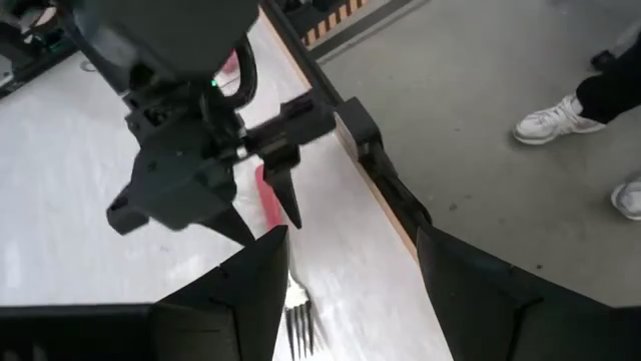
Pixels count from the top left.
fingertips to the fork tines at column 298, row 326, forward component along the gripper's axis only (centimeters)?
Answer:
12.8 centimeters.
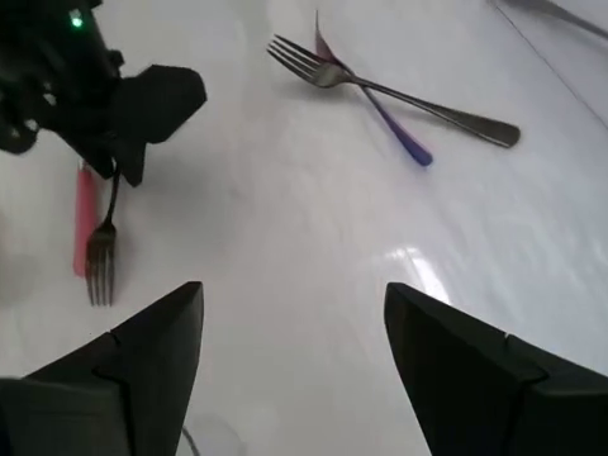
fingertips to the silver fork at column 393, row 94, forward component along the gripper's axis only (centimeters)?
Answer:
26.4 centimeters.
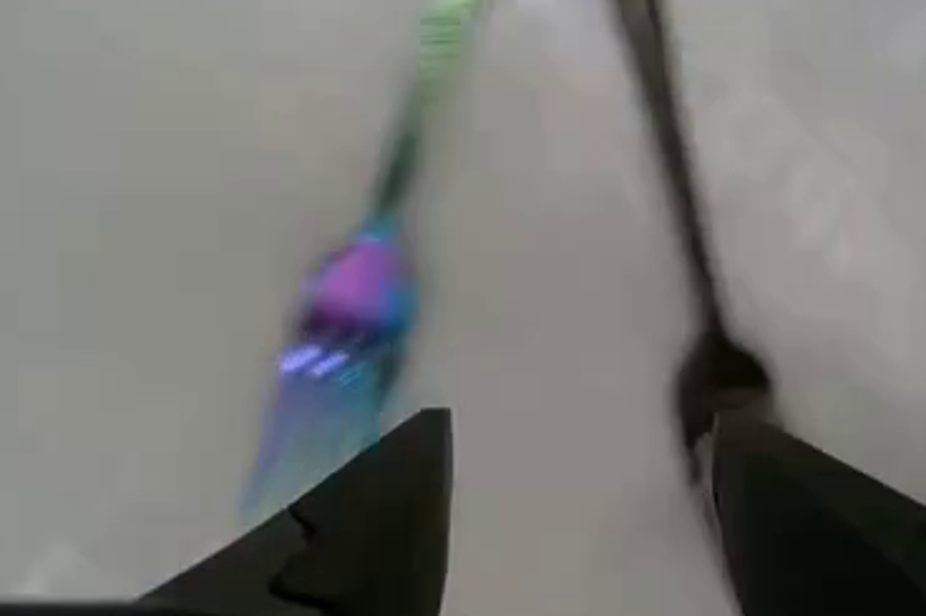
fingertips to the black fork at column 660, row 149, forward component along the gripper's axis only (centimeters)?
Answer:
8.2 centimeters.
